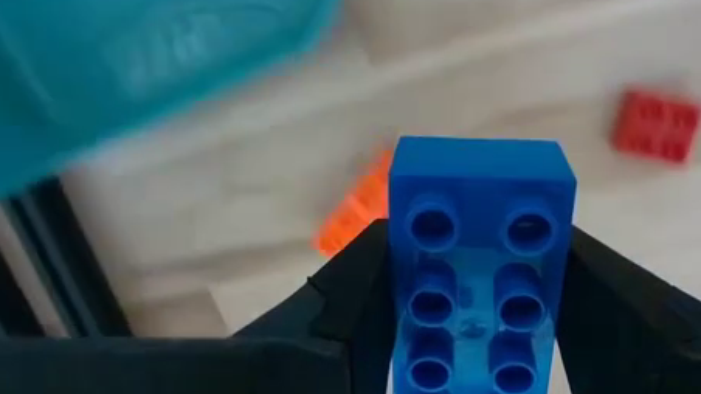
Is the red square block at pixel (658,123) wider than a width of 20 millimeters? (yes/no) yes
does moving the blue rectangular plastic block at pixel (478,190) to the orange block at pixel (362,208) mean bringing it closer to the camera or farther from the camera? farther
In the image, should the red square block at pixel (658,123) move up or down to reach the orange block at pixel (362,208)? down
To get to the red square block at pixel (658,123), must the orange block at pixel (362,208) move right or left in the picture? right
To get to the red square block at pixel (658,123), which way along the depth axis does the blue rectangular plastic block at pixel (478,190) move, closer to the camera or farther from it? farther
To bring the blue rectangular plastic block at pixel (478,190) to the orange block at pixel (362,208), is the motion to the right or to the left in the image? left
